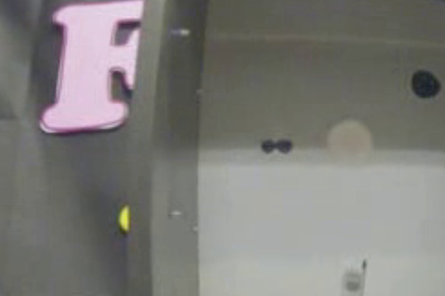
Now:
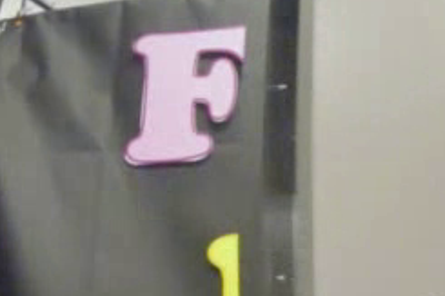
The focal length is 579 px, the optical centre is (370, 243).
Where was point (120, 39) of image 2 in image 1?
[42, 10]
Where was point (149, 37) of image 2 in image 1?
[70, 7]
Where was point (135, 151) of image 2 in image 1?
[50, 119]
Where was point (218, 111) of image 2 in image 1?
[131, 79]
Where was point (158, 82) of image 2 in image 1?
[76, 51]
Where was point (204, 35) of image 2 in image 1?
[123, 5]
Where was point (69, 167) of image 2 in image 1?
out of view
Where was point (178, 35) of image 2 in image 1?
[98, 6]
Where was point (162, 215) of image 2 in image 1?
[74, 181]
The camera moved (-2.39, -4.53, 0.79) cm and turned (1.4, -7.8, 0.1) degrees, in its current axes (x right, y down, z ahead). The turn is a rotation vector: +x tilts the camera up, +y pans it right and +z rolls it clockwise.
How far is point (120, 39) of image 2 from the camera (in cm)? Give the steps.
Match in image 1: (42, 10)
Lens distortion: too large to triangulate
Estimated depth ≈ 113.7 cm
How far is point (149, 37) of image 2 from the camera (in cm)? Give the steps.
Match in image 1: (70, 7)
Lens distortion: too large to triangulate
Estimated depth ≈ 114.1 cm
